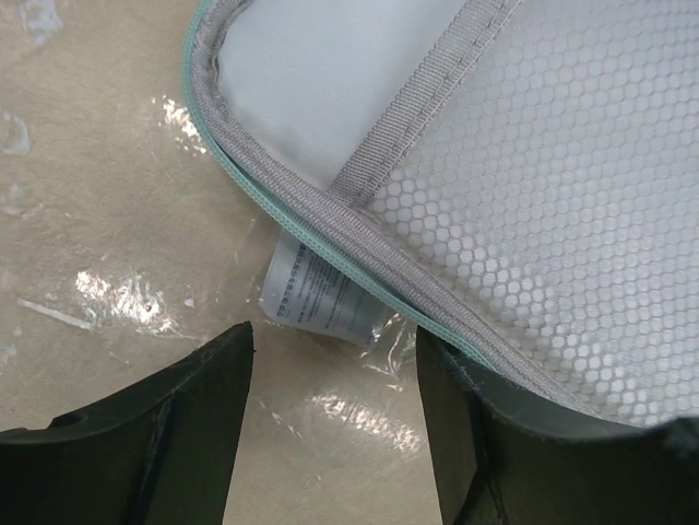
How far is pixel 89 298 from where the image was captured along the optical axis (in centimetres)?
15.7

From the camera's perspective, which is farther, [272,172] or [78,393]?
[78,393]

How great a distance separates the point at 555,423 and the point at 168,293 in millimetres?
141

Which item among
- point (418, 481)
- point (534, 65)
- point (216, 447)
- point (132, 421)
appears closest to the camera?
point (132, 421)

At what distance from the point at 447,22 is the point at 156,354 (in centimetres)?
15.6

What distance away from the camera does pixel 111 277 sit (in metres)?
0.158

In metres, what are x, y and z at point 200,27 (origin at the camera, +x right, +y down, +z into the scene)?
(-0.048, -0.073, 0.130)

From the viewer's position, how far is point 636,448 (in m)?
0.040

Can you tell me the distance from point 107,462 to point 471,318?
0.092 meters

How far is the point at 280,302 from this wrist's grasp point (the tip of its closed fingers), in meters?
0.031

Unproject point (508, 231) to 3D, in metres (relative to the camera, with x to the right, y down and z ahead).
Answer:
(0.044, -0.010, 0.124)

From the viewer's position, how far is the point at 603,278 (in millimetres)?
123

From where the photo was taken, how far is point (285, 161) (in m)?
0.129

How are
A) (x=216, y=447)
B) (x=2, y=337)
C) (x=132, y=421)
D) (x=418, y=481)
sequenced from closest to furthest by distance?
(x=132, y=421), (x=216, y=447), (x=2, y=337), (x=418, y=481)

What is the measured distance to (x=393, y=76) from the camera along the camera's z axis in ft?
0.425

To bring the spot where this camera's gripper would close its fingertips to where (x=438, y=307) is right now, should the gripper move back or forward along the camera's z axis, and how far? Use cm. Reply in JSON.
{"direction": "back", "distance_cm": 2.8}

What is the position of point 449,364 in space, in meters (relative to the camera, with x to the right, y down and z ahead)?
(0.023, 0.024, 0.106)

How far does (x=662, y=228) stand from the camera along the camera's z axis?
0.125 m

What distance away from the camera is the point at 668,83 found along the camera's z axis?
129 millimetres

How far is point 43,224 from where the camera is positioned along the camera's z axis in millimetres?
152

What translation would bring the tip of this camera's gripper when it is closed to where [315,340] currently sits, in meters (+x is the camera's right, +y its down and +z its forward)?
(-0.009, 0.006, 0.028)

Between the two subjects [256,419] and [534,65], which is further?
[256,419]

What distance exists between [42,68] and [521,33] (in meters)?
0.163

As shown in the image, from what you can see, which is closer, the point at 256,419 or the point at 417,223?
the point at 417,223

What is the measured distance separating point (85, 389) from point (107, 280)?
0.138ft

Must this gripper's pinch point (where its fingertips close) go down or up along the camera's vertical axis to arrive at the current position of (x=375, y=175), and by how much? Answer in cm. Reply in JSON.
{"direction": "up", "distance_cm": 5.1}

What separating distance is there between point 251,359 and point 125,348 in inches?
2.07
